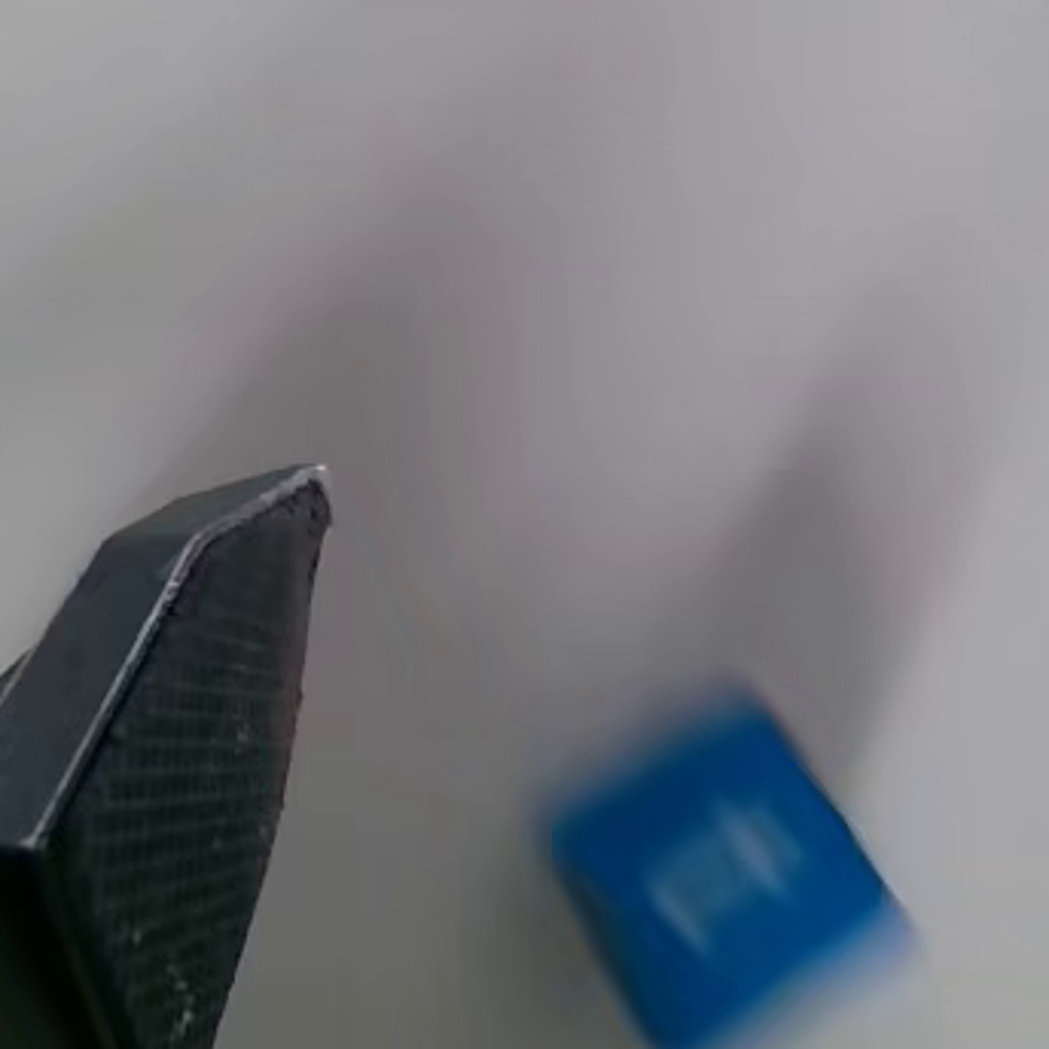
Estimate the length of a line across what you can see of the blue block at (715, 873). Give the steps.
True span ~ 3.0 cm
Edges: (601, 954), (825, 796)
Span in the image = sqrt((825 - 601)**2 + (954 - 796)**2) = 274 px
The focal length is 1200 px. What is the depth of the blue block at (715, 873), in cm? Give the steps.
Distance = focal length * true span / span in the image = 1200 * 3.0 / 274 = 13.1 cm
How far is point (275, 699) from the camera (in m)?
0.09
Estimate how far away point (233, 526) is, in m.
0.08
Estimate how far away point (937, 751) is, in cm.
14.3
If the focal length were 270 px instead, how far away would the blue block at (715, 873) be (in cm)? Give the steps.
Distance = focal length * true span / span in the image = 270 * 3.0 / 274 = 3.0 cm
